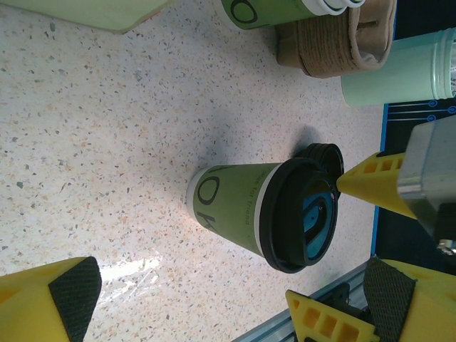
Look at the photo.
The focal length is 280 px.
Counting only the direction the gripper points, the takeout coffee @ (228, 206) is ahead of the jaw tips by 117 mm.
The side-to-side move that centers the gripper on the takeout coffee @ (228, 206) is 3 mm left.
